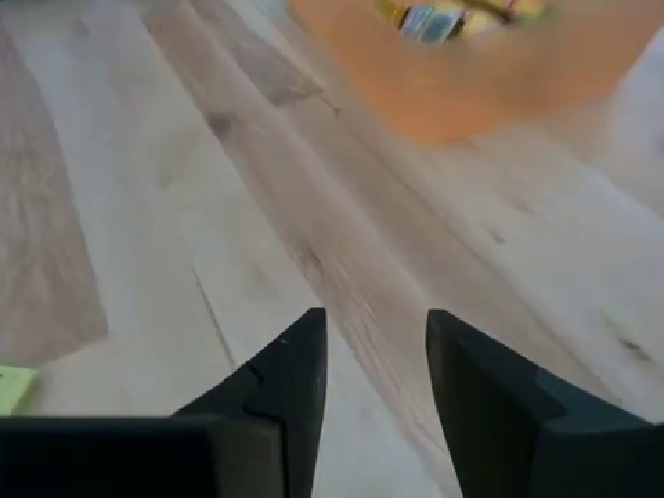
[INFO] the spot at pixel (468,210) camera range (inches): 9.3
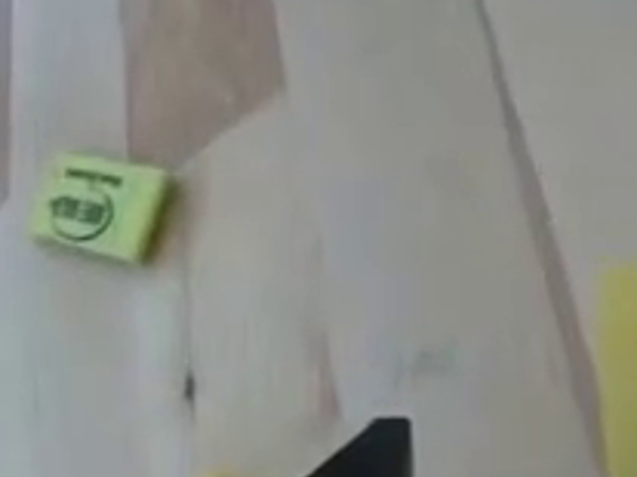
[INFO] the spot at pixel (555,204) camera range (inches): 5.7
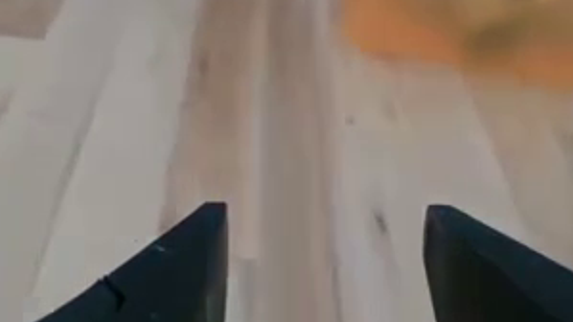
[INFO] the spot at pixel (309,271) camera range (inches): 10.7
